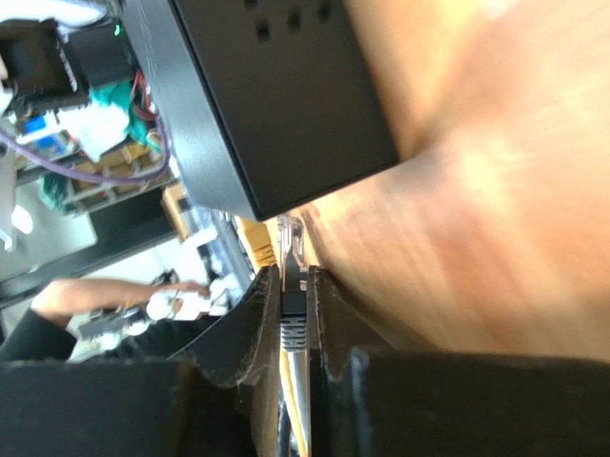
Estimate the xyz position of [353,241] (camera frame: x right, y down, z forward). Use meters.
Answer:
(0.012, 0.003, 0.112)

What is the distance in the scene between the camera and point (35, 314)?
958 mm

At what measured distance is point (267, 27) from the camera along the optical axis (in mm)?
68

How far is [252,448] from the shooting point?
58 mm

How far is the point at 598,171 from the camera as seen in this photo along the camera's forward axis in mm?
42

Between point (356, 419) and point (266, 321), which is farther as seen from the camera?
point (266, 321)

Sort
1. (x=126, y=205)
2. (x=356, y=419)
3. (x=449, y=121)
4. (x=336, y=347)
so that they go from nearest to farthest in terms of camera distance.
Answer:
1. (x=356, y=419)
2. (x=449, y=121)
3. (x=336, y=347)
4. (x=126, y=205)

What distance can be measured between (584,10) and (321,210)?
0.308 ft

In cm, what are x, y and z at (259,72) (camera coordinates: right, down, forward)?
(-0.7, -2.4, 6.9)

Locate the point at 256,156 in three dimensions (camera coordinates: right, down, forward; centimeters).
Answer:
(-0.7, -1.1, 6.9)

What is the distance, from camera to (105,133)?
927 millimetres

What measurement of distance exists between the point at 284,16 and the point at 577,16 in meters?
0.043

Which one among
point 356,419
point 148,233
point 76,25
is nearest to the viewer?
point 356,419

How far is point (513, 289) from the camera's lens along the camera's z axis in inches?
2.39

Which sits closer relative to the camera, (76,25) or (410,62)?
(410,62)

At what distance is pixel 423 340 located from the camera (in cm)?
9.6

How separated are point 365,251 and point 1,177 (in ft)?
3.724

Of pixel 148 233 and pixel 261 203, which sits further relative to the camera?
pixel 148 233

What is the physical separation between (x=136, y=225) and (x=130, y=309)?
13.074 ft

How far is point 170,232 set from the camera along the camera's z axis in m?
4.569

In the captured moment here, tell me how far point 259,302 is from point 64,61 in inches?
18.75

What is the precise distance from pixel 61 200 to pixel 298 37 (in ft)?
19.593

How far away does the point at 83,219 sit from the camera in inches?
193.75
